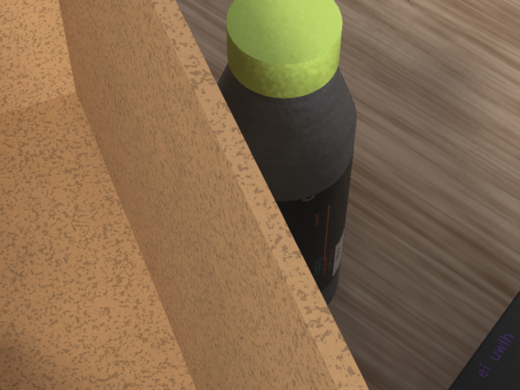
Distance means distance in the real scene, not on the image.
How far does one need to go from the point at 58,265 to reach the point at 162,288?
0.146 feet

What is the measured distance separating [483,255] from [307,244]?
85 mm

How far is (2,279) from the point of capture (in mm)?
398

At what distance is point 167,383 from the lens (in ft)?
1.231

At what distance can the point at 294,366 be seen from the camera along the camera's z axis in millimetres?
218

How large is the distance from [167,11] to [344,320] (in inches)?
7.02

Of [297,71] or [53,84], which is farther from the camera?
[53,84]

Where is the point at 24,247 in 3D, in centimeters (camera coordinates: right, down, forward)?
(-8.2, 1.8, 40.5)

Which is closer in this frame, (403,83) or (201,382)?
(201,382)

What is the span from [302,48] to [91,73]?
10.7 cm

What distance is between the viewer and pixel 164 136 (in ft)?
0.916

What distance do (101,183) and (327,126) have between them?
5.13 inches

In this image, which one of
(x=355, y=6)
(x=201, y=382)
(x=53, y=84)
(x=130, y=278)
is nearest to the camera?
(x=201, y=382)

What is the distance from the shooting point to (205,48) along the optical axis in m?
0.463

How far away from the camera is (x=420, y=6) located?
47.7 centimetres

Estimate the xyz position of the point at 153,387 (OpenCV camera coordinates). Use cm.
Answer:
(-3.4, 6.2, 37.4)

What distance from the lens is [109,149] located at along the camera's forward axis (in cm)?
39.9

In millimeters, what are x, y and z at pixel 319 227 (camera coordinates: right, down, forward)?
(18, 10, 347)

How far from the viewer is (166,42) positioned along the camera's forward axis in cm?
24.0

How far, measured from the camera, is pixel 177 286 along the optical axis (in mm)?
340

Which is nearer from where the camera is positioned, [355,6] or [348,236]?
[348,236]

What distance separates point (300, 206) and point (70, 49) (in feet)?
0.424

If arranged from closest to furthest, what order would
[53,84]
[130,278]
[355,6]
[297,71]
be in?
1. [297,71]
2. [130,278]
3. [53,84]
4. [355,6]
